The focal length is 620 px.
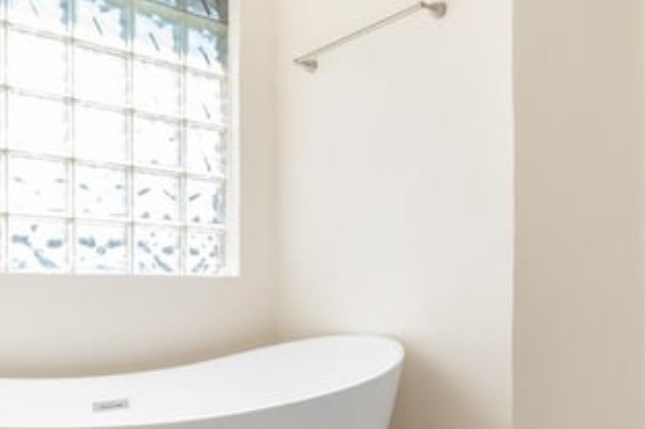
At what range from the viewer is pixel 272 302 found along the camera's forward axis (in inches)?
99.7

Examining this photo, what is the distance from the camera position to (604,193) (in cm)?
159

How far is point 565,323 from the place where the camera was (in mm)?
1574

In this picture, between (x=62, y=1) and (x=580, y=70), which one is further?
(x=62, y=1)

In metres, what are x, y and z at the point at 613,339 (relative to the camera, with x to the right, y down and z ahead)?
(0.74, 0.32, 1.53)

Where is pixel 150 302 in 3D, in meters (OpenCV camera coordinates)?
(-0.61, 0.32, 2.20)

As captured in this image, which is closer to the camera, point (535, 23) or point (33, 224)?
point (535, 23)

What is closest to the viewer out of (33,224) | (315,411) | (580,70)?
(315,411)

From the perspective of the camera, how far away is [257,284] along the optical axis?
2.50 metres

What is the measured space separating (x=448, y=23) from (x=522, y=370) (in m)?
1.03

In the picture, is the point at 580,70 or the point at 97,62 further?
the point at 97,62

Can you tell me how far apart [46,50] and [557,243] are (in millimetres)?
1766

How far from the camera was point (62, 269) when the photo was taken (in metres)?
2.13

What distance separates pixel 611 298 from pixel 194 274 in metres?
1.49

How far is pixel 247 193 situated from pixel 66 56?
2.59 feet

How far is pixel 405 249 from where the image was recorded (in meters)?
1.96

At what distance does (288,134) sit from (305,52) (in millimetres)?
320

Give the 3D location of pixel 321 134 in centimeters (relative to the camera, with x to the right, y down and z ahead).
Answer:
(0, -29, 239)

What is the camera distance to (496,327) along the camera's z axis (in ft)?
5.40

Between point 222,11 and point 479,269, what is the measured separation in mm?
1570

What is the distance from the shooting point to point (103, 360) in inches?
81.0

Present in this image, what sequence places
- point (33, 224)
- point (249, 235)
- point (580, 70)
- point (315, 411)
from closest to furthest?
point (315, 411)
point (580, 70)
point (33, 224)
point (249, 235)

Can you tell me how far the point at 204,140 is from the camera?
2.55 metres
